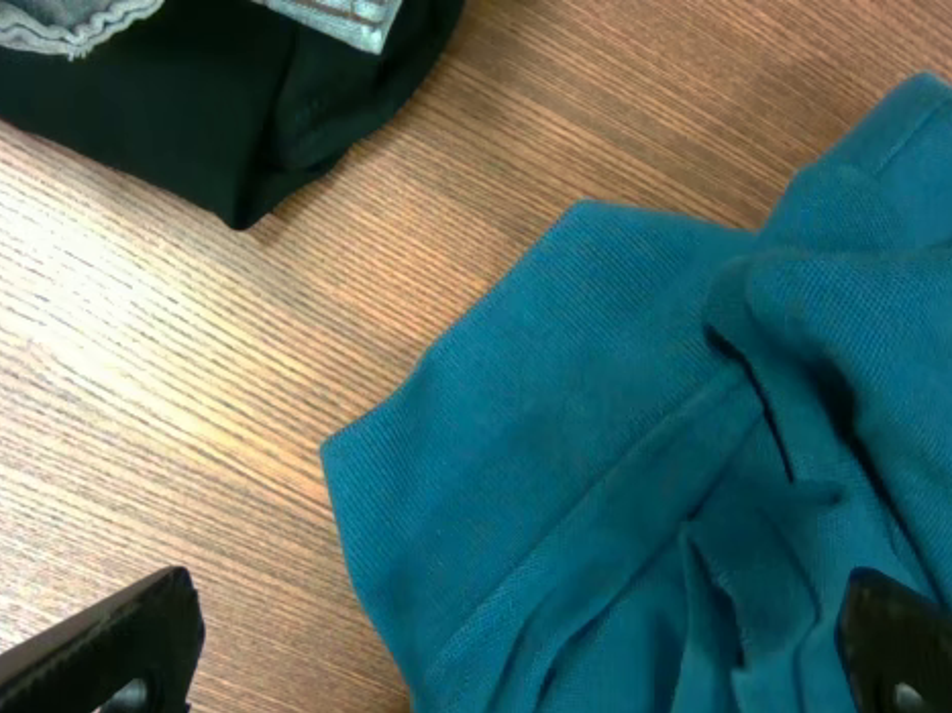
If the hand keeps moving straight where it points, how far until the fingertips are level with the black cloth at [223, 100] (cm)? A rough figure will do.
~10 centimetres
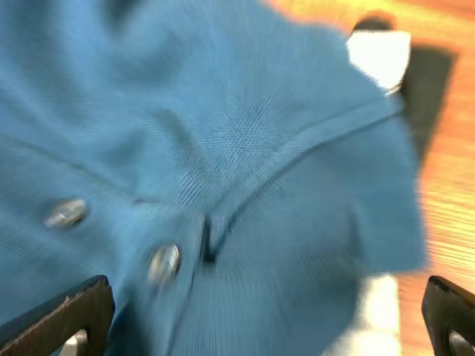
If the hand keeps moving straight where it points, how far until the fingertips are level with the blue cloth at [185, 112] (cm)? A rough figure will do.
~6 centimetres
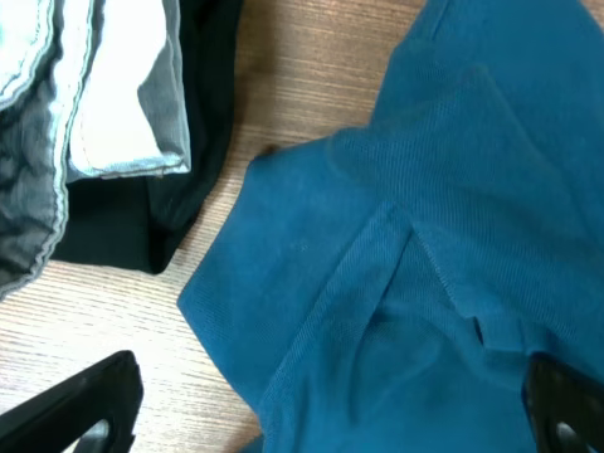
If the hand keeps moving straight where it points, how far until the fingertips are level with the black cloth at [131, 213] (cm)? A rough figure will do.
~9 centimetres
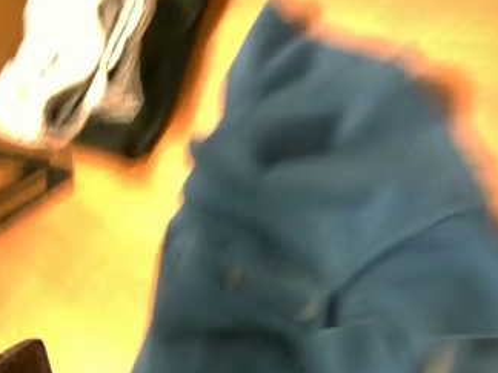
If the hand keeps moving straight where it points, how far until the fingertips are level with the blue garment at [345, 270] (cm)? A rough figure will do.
~21 centimetres
